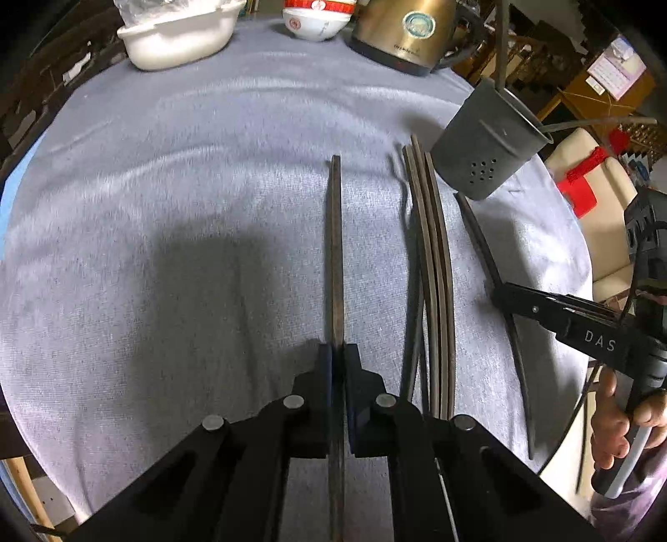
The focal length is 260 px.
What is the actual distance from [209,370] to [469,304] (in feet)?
0.601

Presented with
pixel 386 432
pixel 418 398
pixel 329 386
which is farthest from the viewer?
pixel 418 398

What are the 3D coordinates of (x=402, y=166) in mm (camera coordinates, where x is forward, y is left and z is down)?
(206, -63, -108)

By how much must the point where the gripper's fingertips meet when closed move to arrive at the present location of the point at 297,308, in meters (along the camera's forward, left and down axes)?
(0.012, 0.019, -0.022)

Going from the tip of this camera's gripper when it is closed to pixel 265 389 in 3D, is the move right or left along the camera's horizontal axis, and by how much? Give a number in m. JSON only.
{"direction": "left", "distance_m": 0.035}

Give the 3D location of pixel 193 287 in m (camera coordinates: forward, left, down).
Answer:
(0.130, 0.079, 0.000)

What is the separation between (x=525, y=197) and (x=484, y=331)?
0.790 feet

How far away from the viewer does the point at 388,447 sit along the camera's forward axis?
64 millimetres

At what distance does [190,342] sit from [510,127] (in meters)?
0.267

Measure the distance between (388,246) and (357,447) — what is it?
13.5 cm

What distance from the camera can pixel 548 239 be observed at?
25.7cm

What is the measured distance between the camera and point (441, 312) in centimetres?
15.8

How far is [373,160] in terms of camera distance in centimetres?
19.8

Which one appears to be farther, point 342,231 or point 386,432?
point 342,231

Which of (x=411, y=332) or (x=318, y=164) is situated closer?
(x=411, y=332)

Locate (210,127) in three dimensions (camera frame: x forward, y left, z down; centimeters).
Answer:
(16.7, 10.3, -13.4)

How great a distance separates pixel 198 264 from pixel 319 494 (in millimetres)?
151

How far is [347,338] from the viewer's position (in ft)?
0.475

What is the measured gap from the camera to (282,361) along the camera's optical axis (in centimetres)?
13.2

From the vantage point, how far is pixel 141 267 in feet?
0.404

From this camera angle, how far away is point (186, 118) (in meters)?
0.165

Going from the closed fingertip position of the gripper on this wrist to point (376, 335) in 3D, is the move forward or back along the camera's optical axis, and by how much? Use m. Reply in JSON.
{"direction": "forward", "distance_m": 0.020}

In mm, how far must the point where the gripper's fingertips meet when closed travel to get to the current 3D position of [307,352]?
15

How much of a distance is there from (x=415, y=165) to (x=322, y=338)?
167mm

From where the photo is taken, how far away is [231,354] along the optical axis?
0.125m

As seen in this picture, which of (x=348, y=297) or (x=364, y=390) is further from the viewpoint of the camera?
(x=348, y=297)

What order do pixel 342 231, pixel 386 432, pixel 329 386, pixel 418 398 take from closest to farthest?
pixel 386 432
pixel 329 386
pixel 418 398
pixel 342 231
